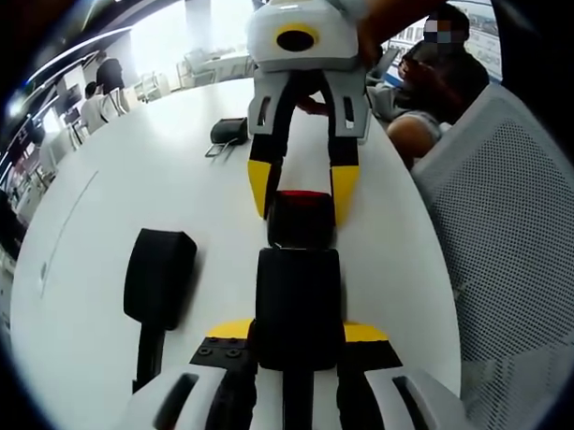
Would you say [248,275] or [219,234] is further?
[219,234]

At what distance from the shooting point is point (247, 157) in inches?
8.97

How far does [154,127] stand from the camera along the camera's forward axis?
13.38 inches

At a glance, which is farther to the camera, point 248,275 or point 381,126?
point 381,126

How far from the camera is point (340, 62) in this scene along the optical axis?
109 millimetres

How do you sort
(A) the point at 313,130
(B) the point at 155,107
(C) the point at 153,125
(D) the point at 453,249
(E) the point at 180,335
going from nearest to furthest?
(E) the point at 180,335 → (D) the point at 453,249 → (A) the point at 313,130 → (C) the point at 153,125 → (B) the point at 155,107

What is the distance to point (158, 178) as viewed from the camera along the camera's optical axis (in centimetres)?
21.8

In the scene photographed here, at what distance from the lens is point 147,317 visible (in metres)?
0.099

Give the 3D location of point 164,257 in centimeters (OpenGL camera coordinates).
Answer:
(-8.7, -2.8, -11.8)

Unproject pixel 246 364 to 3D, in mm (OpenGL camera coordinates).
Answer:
(-16, -57, -59)

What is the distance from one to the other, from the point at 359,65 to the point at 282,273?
0.164 meters

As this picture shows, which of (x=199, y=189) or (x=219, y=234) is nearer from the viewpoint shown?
(x=219, y=234)

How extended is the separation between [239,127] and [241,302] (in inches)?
8.08

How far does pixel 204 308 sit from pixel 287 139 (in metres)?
0.153

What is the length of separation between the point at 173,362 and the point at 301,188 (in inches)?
7.42

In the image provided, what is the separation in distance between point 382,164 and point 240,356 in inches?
9.37

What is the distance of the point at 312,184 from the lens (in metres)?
0.195

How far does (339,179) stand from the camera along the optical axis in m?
0.142

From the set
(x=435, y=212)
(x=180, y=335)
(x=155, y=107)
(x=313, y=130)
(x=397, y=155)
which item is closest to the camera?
(x=180, y=335)

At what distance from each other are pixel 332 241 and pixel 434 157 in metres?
0.180

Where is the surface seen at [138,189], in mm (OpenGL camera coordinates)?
(-199, 38, -209)

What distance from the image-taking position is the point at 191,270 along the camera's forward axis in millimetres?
141

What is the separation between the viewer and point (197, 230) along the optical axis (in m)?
0.165
